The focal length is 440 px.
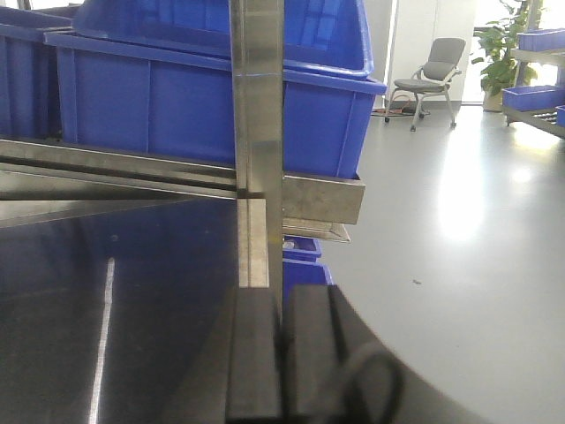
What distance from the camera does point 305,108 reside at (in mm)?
624

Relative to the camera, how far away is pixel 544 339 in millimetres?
1376

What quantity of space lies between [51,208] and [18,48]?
0.24 m

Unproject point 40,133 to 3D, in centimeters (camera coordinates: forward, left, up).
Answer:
(67.4, 36.7, 9.7)

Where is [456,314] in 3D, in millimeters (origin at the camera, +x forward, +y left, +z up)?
(1508, -597, -397)

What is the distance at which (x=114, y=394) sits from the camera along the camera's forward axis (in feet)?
0.97

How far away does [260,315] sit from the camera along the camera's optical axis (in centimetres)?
10.0

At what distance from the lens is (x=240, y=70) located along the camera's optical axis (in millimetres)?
553

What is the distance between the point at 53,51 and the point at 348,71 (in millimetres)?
433

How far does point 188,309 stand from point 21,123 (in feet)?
1.54

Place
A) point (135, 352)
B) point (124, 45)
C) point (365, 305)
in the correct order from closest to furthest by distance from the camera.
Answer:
1. point (135, 352)
2. point (124, 45)
3. point (365, 305)

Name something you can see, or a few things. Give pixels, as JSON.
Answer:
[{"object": "potted plant", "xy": [499, 45]}, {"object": "grey office chair", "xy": [437, 66]}]

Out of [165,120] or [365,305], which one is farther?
[365,305]

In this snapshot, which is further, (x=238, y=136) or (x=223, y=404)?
(x=238, y=136)

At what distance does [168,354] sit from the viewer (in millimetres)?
318

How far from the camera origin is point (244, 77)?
555 millimetres

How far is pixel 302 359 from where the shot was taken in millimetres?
89

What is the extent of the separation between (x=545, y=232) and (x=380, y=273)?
0.94 metres
